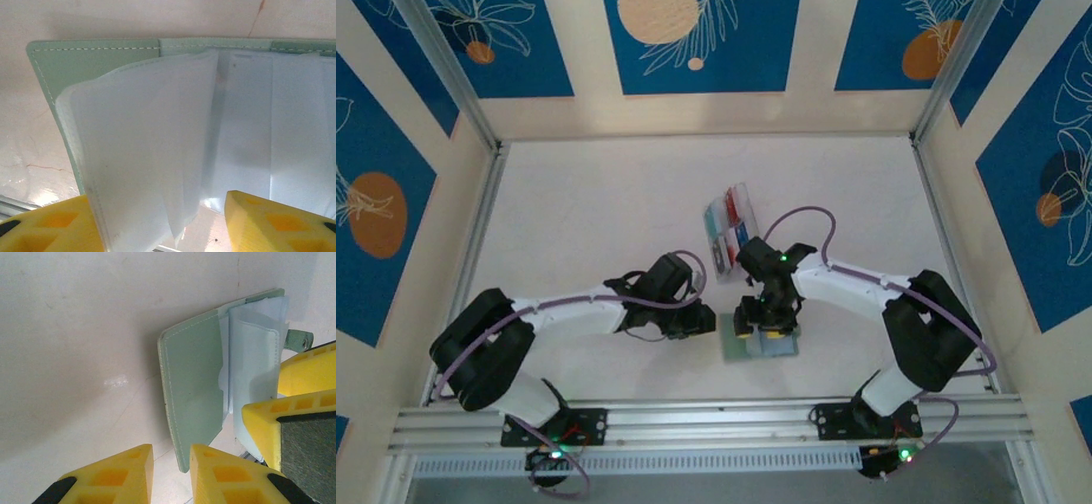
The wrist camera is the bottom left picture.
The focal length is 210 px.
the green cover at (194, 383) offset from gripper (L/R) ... Right 0.016 metres
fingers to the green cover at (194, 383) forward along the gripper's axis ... 0.056 metres
